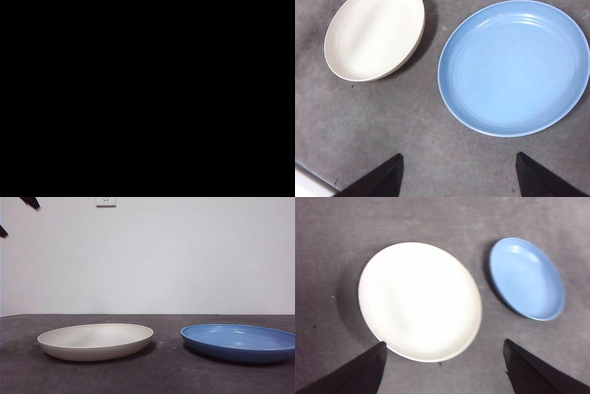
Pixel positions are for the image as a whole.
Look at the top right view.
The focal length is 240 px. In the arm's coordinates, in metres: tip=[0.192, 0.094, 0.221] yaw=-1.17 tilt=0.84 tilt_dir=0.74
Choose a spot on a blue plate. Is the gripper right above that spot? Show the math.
Blue plate: at (514, 66)
Where the gripper would land: (515, 190)
Offset right in the image ~ 0.014 m
Offset up in the image ~ 0.162 m
Image right, in the arm's axes = (cos(yaw), sin(yaw)) = (cos(-1.17), sin(-1.17)) = (0.390, -0.921)
Image up, in the arm's axes = (-sin(yaw), cos(yaw)) = (0.921, 0.390)
Move = offset right * image right + offset up * image up = 0.014 * (0.390, -0.921) + 0.162 * (0.921, 0.390) = (0.155, 0.050) m
Target = tip + move = (0.192, 0.094) + (0.155, 0.050) = (0.347, 0.144) m
Length of the move = sqrt(0.155**2 + 0.050**2) = 0.163 m
Lined up (within 0.02 m)? 0.163 >= 0.02, so no
